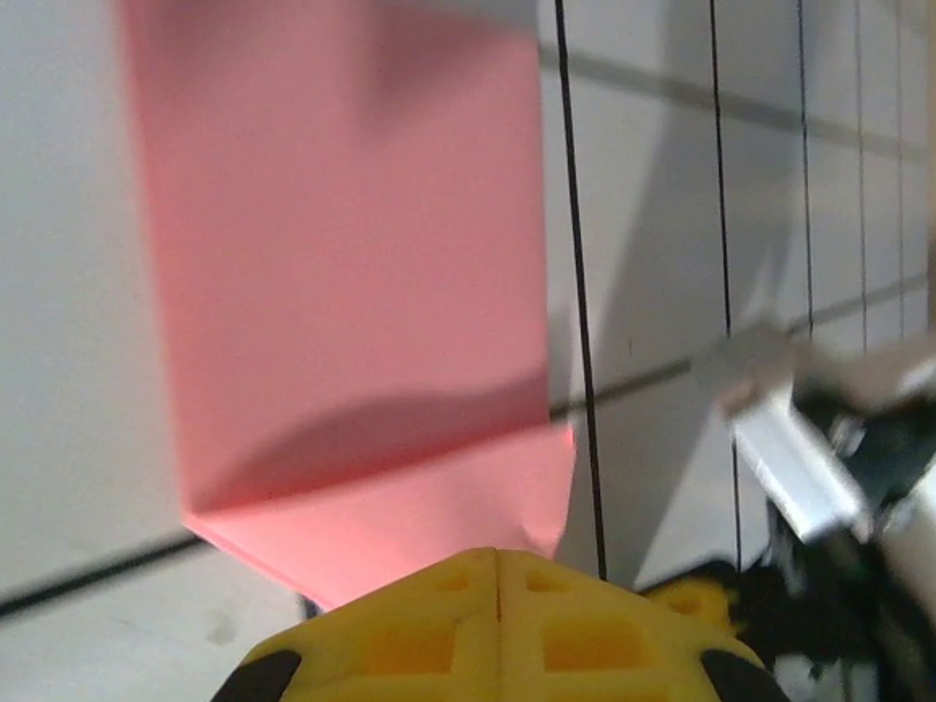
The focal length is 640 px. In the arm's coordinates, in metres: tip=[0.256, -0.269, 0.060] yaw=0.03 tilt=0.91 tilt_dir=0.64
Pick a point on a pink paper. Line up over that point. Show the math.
Pink paper: at (341, 135)
Spot straight below the gripper: (306, 522)
Gap right in the picture ≈ 0.006 m
Gap up in the picture ≈ 0.079 m
Picture right, in the arm's axes = (cos(yaw), sin(yaw)) = (cos(0.03), sin(0.03)) = (1.000, 0.030)
Picture up, in the arm's axes = (-sin(yaw), cos(yaw)) = (-0.030, 1.000)
Move = gap right × picture right + gap up × picture up = 0.006 × (1.000, 0.030) + 0.079 × (-0.030, 1.000) = (0.004, 0.079) m
Target = tip + move = (0.256, -0.269) + (0.004, 0.079) = (0.260, -0.190) m
Length of the move = √(0.004² + 0.079²) = 0.079 m
Lined up already (within 0.02 m)? 0.079 ≥ 0.02, so no
